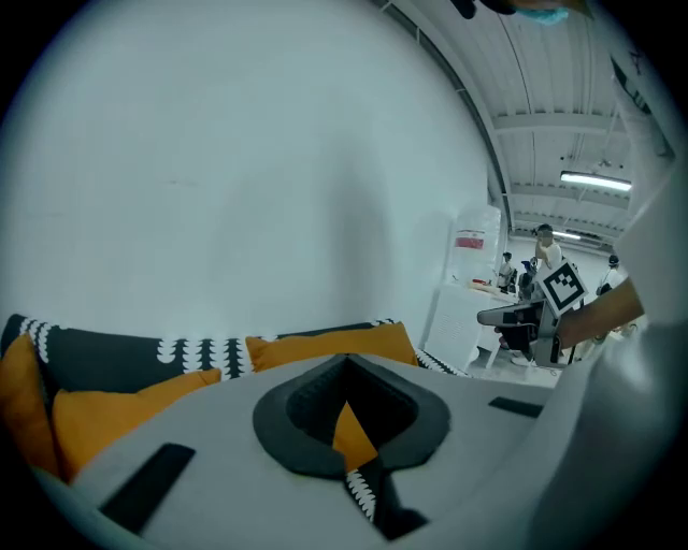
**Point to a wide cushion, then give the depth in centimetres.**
column 334, row 346, 40.3cm

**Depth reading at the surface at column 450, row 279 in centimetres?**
91.0cm

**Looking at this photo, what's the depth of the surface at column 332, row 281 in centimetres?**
51.6cm

